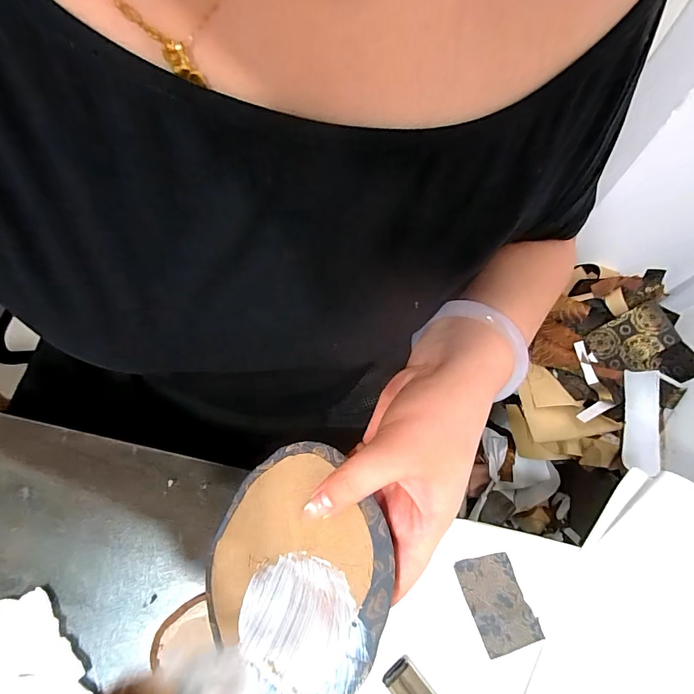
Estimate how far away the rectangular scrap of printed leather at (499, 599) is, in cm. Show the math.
Edge pixels: (479, 556), (518, 650)
Actual size ≈ 8.2 cm
Size in pixels = √((518 - 479)² + (650 - 556)²) = 102 px
Focal length ≈ 390 px
Depth = focal length × actual size / size in pixels = 390 × 8.2 / 102 = 31.4 cm
